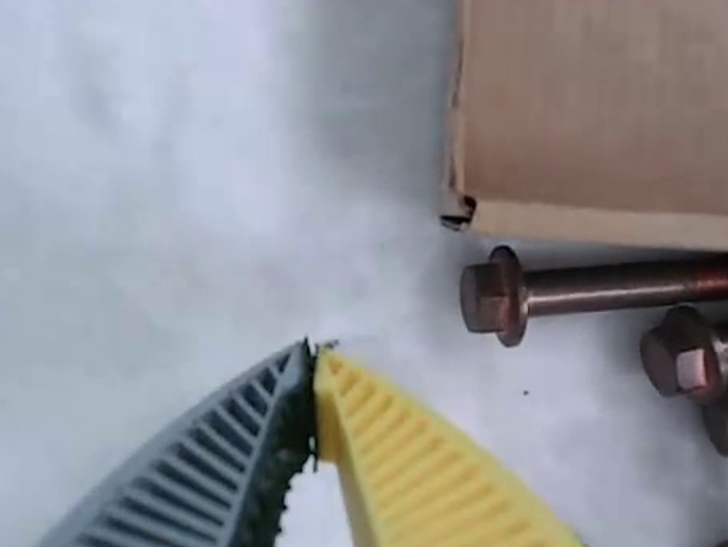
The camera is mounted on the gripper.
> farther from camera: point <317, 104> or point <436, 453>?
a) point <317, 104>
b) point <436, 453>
a
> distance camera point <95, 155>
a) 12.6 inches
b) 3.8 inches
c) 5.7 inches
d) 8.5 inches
c
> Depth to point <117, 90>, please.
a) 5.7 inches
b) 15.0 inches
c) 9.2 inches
a
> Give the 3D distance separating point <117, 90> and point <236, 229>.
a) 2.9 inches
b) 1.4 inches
b
